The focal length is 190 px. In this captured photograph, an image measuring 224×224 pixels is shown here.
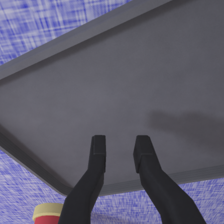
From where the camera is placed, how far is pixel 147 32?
0.426 feet

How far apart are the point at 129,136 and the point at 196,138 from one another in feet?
0.23

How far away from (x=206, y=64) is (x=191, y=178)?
15.9cm

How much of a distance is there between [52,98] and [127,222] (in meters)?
0.36

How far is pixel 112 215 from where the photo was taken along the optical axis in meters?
0.38

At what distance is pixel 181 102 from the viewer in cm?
17.4

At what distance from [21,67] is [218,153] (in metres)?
0.23

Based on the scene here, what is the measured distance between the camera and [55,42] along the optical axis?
0.12 m

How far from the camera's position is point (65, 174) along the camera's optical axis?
260 millimetres

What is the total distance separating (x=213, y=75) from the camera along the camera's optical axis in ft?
0.51

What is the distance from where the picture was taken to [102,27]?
4.44 inches

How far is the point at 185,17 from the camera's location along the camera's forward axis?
12.4 centimetres

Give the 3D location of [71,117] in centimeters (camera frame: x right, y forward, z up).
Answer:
(-4.1, 18.4, -0.6)

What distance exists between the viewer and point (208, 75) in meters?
0.15

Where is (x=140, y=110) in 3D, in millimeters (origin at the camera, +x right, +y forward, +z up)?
(27, 179, 2)

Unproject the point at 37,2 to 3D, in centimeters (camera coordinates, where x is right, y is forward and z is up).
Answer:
(-4.8, 11.6, 7.1)

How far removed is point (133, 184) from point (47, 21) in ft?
0.76
